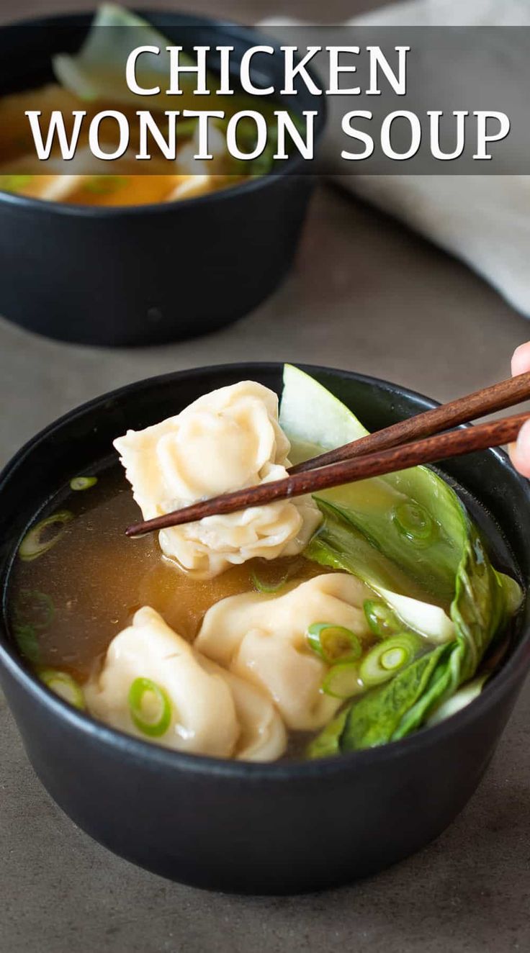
How wide must the gripper open to fit around the green bok choy leaf at (400, 568), in mm? -> roughly 44 mm
Could you estimate how far the green bok choy leaf at (400, 568) is from the camera, in mm? -> roughly 445 mm
What width must the gripper clear to close on the folded wonton wrapper at (214, 469), in mm? -> roughly 43 mm
Roughly how far is the folded wonton wrapper at (214, 469) from the green bok choy leaf at (400, 568) in the actual scene, in mm? -> roughly 58 mm
